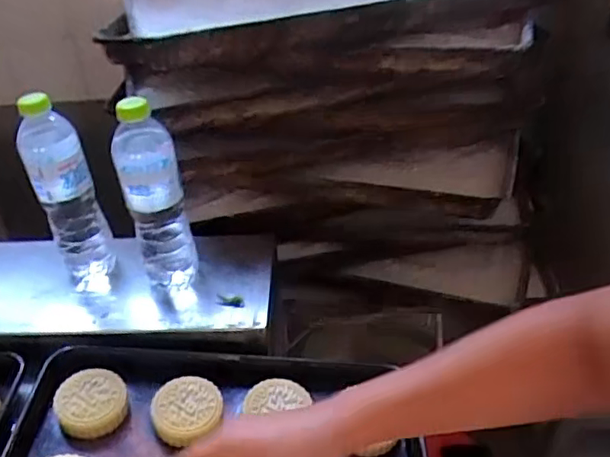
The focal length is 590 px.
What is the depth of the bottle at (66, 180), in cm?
67.3
